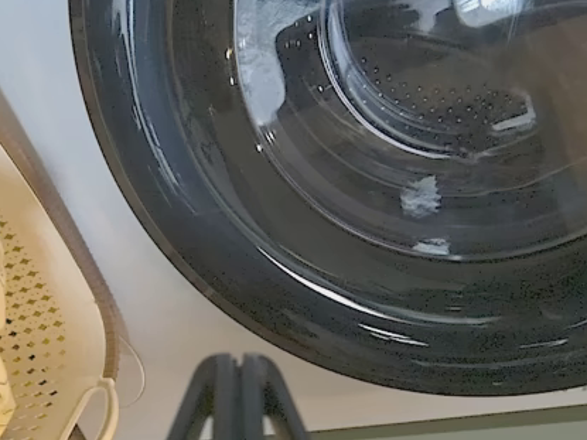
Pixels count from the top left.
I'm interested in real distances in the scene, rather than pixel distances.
Query: How much distance lies between the spot at (x=526, y=152) and the spot at (x=303, y=236), point to point?
Result: about 15.7 centimeters
Query: please estimate depth for the spot at (x=526, y=152)
Result: about 46.8 centimeters
Query: The spot at (x=355, y=413) and the spot at (x=303, y=236): which is further from the camera?
Result: the spot at (x=355, y=413)
